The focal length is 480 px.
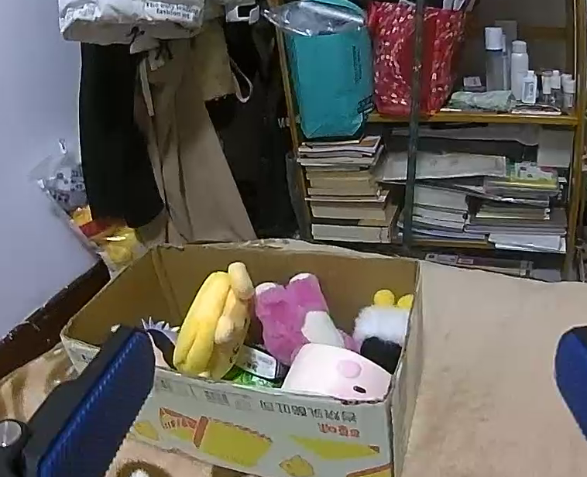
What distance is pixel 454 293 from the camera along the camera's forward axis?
48.5 cm

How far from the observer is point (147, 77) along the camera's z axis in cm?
102.1

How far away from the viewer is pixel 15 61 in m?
1.031

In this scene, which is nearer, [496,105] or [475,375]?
[475,375]

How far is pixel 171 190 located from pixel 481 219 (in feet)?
2.558

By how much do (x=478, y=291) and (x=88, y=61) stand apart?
3.183 feet

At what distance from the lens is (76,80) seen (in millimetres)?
1199

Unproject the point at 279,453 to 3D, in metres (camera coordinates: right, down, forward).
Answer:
(-0.012, 0.142, 0.293)

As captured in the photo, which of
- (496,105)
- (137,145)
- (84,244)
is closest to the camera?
(496,105)

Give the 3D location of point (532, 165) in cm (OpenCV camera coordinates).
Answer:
(56.8, -16.9, 102.9)

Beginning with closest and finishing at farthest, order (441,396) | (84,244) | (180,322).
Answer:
(441,396)
(180,322)
(84,244)

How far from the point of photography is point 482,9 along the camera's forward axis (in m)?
1.055

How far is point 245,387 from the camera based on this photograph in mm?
262

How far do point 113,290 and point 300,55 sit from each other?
76.4 centimetres

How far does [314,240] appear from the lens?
128.6 centimetres

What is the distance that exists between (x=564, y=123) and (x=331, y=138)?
54.2 centimetres

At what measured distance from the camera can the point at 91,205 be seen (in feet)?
3.696

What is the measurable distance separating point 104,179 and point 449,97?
839 millimetres

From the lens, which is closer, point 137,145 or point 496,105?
point 496,105

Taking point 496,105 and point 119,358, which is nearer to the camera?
point 119,358

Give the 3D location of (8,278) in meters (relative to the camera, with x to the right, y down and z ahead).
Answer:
(-0.775, 0.123, 1.124)

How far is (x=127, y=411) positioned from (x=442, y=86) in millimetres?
1021

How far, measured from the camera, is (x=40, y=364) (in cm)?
48.7
